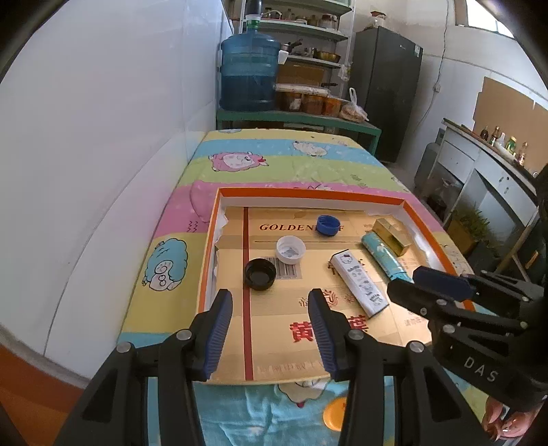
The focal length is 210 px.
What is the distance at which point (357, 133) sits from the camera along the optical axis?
1.729 metres

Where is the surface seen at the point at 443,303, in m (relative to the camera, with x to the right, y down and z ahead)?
(0.098, 0.037, 0.086)

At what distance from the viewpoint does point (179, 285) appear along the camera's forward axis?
193 millimetres

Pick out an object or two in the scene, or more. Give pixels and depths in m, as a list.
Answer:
- black cap (260,273): 0.199 m
- tray (342,234): 0.264 m
- kitty box (358,283): 0.194 m
- gold box (392,232): 0.251 m
- teal box (384,254): 0.225 m

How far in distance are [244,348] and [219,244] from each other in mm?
115

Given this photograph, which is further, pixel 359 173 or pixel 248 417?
pixel 359 173

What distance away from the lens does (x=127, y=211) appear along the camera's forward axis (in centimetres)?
18.9

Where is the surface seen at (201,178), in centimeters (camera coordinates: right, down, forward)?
(-12.6, -10.8, 35.1)

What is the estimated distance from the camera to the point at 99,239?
0.140 m

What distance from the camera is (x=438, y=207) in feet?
3.818

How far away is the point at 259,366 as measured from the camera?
14.6 cm

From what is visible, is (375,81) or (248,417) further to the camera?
(375,81)

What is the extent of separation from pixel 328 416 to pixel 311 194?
0.261 m

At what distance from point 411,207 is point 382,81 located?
6.174 ft

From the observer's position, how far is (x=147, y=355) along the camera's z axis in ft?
0.217

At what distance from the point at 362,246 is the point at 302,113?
84.4 centimetres

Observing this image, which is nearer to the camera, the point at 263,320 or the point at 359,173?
the point at 263,320

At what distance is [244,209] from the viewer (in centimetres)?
28.8
